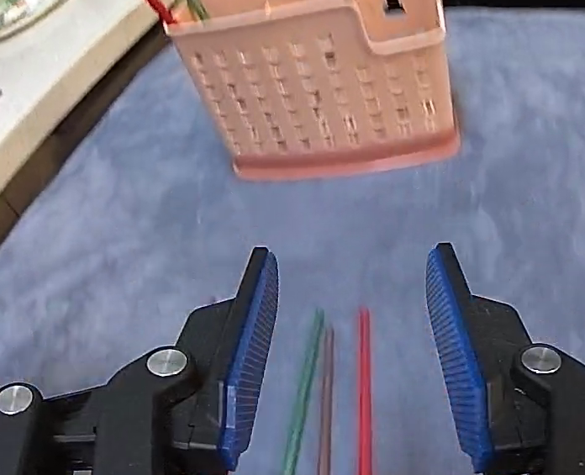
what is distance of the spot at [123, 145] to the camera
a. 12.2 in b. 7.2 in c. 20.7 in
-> c
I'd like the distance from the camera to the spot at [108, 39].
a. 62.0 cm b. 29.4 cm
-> a
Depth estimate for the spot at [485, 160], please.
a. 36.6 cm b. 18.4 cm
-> a
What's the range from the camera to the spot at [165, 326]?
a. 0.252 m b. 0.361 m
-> b
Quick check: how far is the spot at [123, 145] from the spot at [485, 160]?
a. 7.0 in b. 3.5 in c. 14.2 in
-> c
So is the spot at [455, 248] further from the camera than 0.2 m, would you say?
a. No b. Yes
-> b
